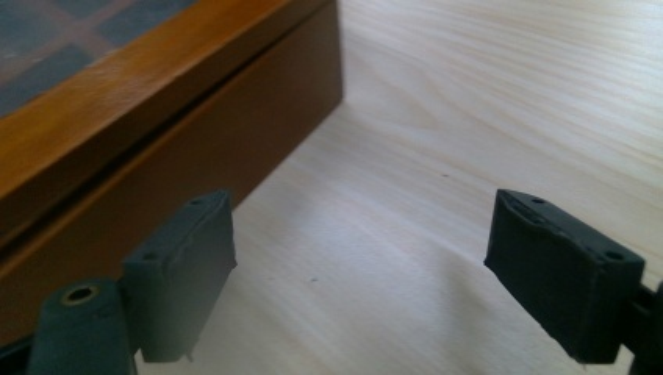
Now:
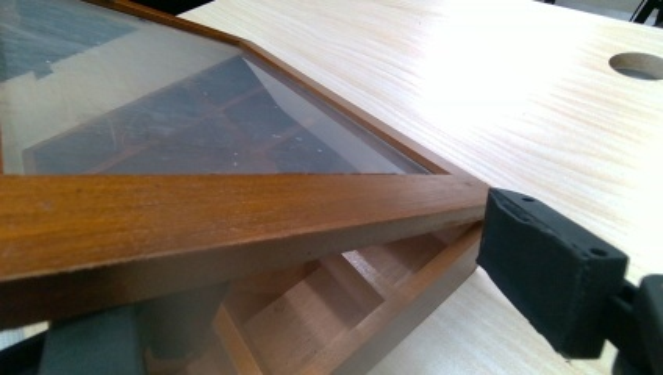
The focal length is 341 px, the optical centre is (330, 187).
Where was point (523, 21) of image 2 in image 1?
out of view
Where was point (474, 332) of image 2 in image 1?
[341, 168]
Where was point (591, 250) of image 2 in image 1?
on the gripper
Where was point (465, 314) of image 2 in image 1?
[330, 151]
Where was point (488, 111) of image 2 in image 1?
out of view
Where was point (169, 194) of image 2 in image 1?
out of view
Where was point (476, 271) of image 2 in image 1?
[345, 102]
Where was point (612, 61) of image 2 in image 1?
out of view
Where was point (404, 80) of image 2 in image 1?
out of view
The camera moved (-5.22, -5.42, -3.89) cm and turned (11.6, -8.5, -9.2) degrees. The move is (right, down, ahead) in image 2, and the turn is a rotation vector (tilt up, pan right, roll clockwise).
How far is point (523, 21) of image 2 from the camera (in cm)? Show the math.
Match in image 1: out of view, so can't triangulate
Depth ≈ 40.0 cm
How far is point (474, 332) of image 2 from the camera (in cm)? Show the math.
Match in image 1: (341, 168)
Lens distortion: small
Corrected for the turn = (341, 168) rotated by (-11.6, 8.5, 9.2) degrees = (390, 244)
Shift in y = 244 - 332 = -88 px
Pixels from centre = 244 - 187 = 57 px
Depth = (focal length · move down - pixels from centre · move ahead) / shift = (341 · (-5.42) - 57 · (-3.89)) / (-88) = (-1848.22 - (-221.73)) / (-88) = -1626.49 / (-88) = 18.5 cm
